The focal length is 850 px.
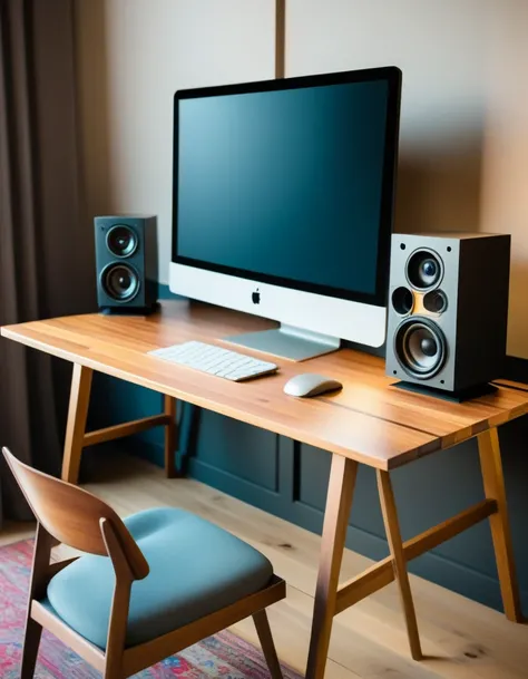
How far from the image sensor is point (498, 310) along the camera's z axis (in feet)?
5.74

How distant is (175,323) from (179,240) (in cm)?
23

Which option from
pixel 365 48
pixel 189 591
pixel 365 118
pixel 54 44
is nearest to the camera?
pixel 189 591

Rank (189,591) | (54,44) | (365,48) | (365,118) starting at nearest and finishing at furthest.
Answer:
(189,591) → (365,118) → (365,48) → (54,44)

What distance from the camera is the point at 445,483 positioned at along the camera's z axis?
2.18m

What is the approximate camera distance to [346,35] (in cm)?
216

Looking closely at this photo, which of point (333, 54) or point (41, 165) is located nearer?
point (333, 54)

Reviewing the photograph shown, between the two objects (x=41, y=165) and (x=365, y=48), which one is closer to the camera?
(x=365, y=48)

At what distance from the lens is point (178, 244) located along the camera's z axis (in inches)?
92.8

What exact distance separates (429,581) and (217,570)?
926 mm

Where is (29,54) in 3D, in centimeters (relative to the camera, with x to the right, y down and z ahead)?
(-75, -92, 272)

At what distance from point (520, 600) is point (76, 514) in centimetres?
127

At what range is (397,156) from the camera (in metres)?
1.76

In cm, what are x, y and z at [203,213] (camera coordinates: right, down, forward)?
(-16, -34, 226)

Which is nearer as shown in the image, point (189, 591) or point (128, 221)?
point (189, 591)

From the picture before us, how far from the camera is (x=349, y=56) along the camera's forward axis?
2.16m

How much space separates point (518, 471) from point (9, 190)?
1.73 m

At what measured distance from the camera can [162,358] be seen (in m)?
1.96

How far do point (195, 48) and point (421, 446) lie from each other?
1.64 m

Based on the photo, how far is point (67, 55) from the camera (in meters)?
2.82

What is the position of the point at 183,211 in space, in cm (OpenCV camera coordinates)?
(-22, -35, 232)

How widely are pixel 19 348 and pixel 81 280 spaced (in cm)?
44

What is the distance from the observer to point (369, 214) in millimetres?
1818
